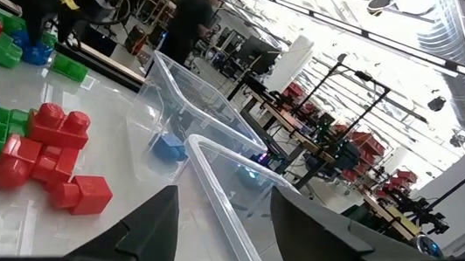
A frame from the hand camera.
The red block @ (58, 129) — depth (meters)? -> 0.328 metres.
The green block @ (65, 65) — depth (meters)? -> 0.567 metres.
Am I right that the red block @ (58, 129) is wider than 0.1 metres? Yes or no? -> No.
